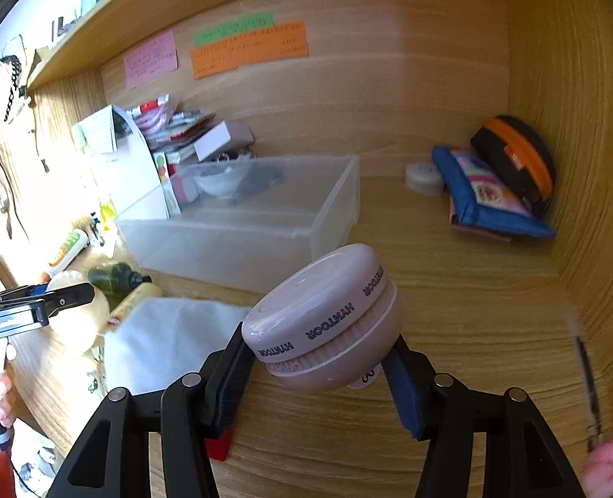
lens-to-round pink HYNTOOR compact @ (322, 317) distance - 7.7 centimetres
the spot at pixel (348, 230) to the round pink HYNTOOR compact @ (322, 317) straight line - 23.2 centimetres
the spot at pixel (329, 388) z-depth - 8.3 centimetres
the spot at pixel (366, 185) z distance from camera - 42.1 centimetres
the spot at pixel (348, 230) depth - 30.0 centimetres
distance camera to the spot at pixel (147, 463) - 4.9 centimetres
